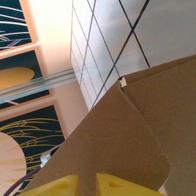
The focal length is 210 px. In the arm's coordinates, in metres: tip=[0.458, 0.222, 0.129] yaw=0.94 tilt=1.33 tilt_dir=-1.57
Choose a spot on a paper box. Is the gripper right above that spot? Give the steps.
Paper box: pixel (190, 115)
Spot straight below the gripper: (148, 164)
Gap right in the picture ≈ -0.015 m (measured parallel to the ground, though from here the point appears right of the landing spot)
Gap up in the picture ≈ 0.000 m
Picture right, in the arm's axes = (cos(yaw), sin(yaw)) = (cos(0.94), sin(0.94)) = (0.590, 0.808)
Picture up, in the arm's axes = (-sin(yaw), cos(yaw)) = (-0.808, 0.590)
Move = gap right × picture right + gap up × picture up = -0.015 × (0.590, 0.808) + 0.000 × (-0.808, 0.590) = (-0.009, -0.012) m
New position = tip + move = (0.458, 0.222) + (-0.009, -0.012) = (0.449, 0.210) m
Distance to move = √((-0.009)² + (-0.012)²) = 0.015 m
Lined up (within 0.02 m)? 0.015 < 0.02, so yes
